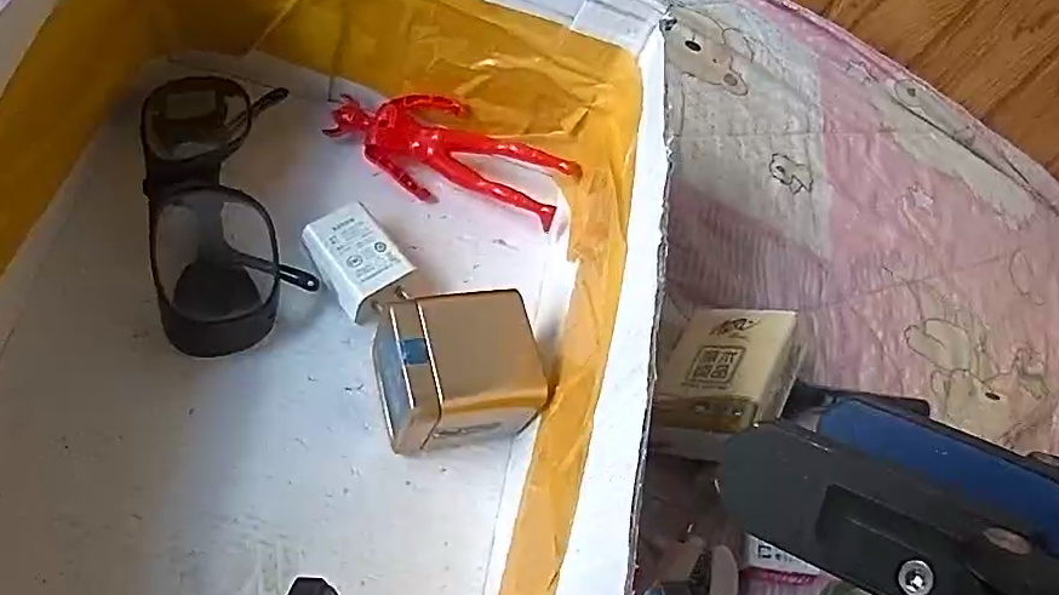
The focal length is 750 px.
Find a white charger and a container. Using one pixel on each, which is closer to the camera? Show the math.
White charger: at (354, 256), depth ~ 29.6 cm
Container: at (619, 502), depth ~ 18.1 cm
Comparison: 18.1 < 29.6
Closer: container
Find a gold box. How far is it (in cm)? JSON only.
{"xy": [462, 371], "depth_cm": 26.3}
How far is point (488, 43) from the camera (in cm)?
30.0
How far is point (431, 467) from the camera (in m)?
0.296
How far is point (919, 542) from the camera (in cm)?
8.9
